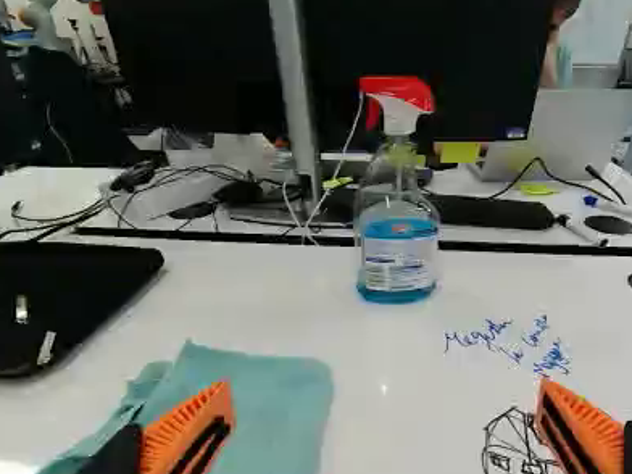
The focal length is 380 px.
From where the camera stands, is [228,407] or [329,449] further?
[329,449]

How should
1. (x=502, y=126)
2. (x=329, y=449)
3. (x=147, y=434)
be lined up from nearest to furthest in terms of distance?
(x=147, y=434) → (x=329, y=449) → (x=502, y=126)

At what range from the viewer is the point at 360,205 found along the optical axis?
1.597 ft

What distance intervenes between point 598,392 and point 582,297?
7.40 inches

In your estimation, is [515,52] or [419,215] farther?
[515,52]

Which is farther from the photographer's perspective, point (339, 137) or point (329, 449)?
point (339, 137)

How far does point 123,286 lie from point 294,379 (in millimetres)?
301

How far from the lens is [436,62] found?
2.110 ft

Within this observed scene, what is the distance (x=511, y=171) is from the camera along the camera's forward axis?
0.910 metres

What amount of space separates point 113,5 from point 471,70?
1.741 ft

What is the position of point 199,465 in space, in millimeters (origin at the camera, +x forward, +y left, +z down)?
(147, 46, 89)

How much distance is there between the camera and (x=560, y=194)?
32.57 inches

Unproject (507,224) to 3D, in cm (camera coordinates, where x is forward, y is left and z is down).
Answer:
(68.7, -35.6, -2.6)

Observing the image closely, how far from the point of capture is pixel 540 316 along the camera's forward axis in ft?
1.486

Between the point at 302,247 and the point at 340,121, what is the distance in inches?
8.62

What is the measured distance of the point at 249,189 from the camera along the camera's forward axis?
841 mm

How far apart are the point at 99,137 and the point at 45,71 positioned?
51.8cm

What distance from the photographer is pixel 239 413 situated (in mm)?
343

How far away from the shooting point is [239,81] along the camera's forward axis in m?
0.670

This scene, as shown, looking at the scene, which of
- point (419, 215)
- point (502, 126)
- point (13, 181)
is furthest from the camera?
point (13, 181)

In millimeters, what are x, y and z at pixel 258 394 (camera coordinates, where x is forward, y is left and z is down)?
(364, 55, 151)

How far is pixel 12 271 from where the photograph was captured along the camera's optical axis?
1.931 ft

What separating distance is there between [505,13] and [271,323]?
22.65 inches
